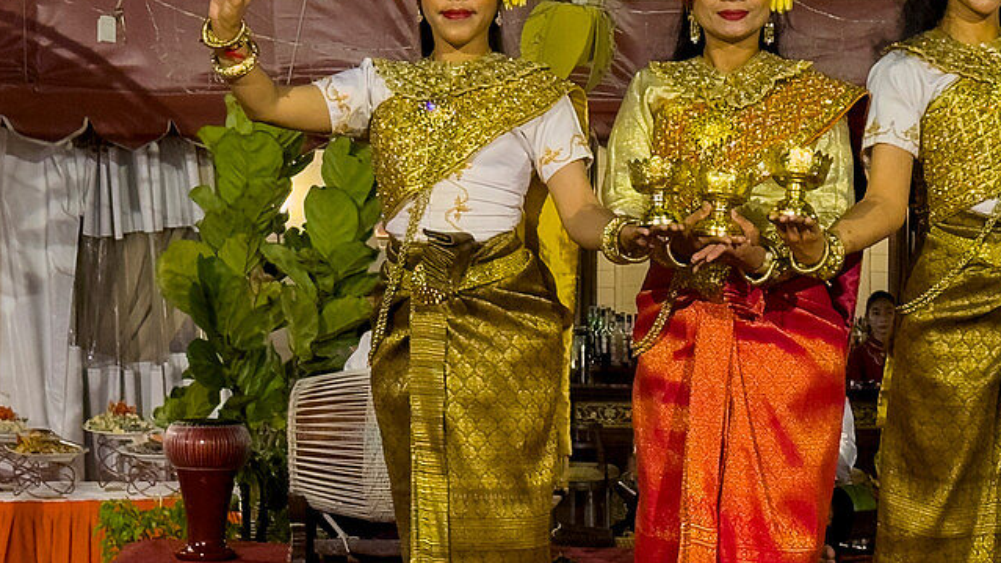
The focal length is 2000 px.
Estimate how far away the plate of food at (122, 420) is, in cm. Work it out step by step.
Opposite edges: (87, 419), (152, 429)
Actual size ≈ 24.4 cm
Size in pixels = √((152 − 87)² + (429 − 419)²) = 66 px
Depth = focal length × actual size / size in pixels = 2000 × 24.4 / 66 = 739.4 cm
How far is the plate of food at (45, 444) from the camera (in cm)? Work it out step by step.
Opposite edges: (8, 446), (81, 446)
Actual size ≈ 26.1 cm
Size in pixels = 81 − 8 = 73 px
Depth = focal length × actual size / size in pixels = 2000 × 26.1 / 73 = 715.1 cm
